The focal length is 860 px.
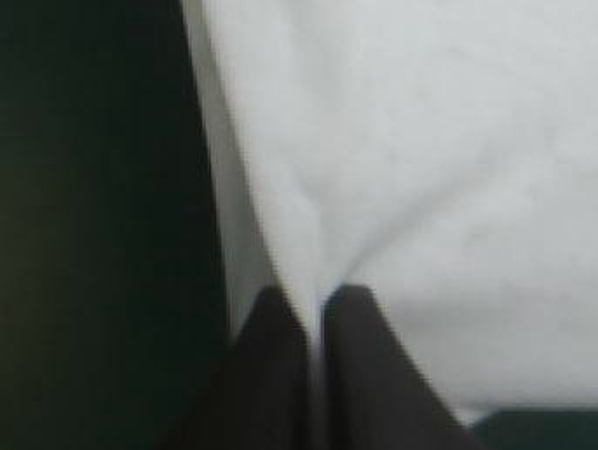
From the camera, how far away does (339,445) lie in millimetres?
95

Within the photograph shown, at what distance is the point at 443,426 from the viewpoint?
8.5cm

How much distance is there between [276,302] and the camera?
0.364 ft

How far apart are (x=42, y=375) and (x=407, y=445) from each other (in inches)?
5.16

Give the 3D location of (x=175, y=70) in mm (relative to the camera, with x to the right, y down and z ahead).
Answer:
(-26, -32, 179)

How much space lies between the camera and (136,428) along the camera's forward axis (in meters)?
0.20

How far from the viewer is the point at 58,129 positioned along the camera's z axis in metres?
0.18

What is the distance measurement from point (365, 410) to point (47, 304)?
120 millimetres

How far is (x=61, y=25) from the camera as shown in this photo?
0.583 ft

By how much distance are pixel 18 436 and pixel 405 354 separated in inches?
4.95

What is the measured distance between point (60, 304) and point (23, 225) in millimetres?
19

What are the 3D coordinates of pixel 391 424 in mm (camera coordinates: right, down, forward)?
(9, 19, 84)

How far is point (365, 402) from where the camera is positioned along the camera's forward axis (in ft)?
0.29

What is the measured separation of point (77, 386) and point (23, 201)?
4.2cm

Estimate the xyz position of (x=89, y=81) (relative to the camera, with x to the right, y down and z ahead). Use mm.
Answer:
(-44, -30, 180)

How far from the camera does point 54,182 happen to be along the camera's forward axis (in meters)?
0.18

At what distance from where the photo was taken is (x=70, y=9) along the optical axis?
177mm

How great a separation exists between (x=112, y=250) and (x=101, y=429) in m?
0.04
